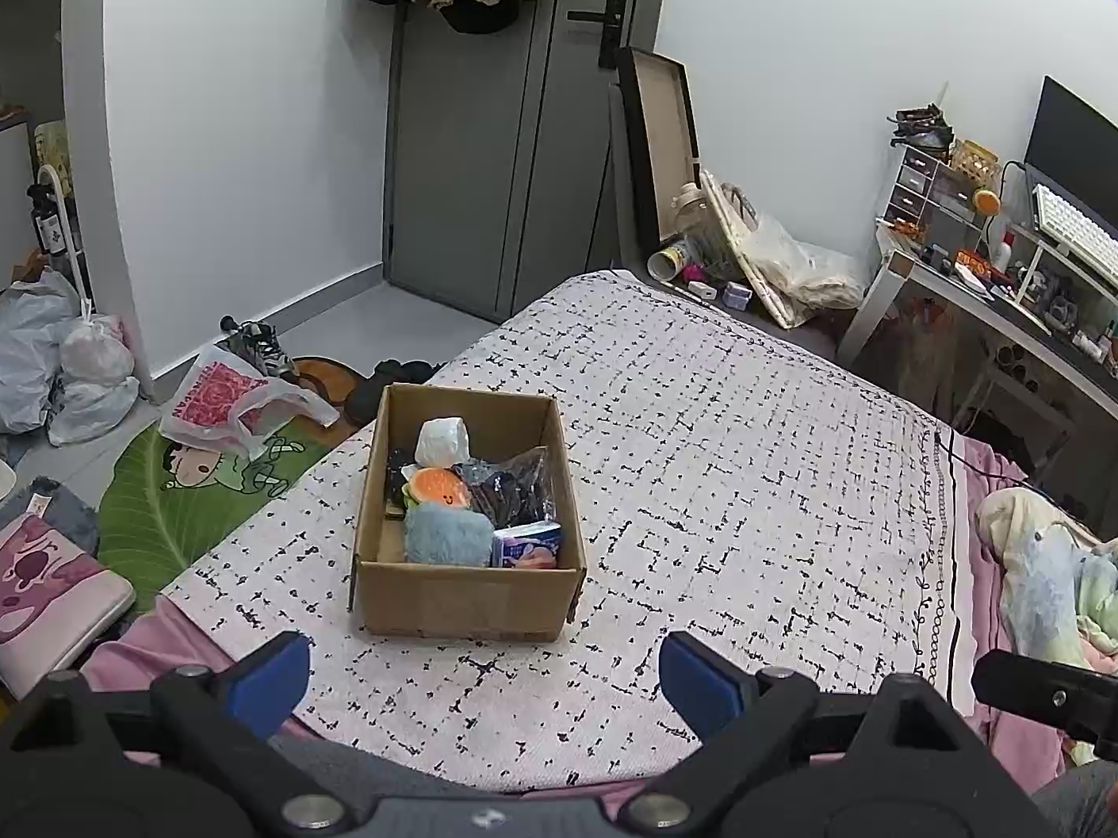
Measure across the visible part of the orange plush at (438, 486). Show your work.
Real span ~ 5.2 cm
Edge pixels: (406, 484), (468, 489)
Apparent span = sqrt((468 - 406)**2 + (489 - 484)**2) = 62 px
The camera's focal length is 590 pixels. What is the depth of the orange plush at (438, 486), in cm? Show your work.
Depth = focal length * real span / apparent span = 590 * 5.2 / 62 = 49.5 cm
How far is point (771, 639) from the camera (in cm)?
43.6
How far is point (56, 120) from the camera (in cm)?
98.6
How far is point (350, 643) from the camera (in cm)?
41.6
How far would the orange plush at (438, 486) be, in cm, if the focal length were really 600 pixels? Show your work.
Depth = focal length * real span / apparent span = 600 * 5.2 / 62 = 50.3 cm
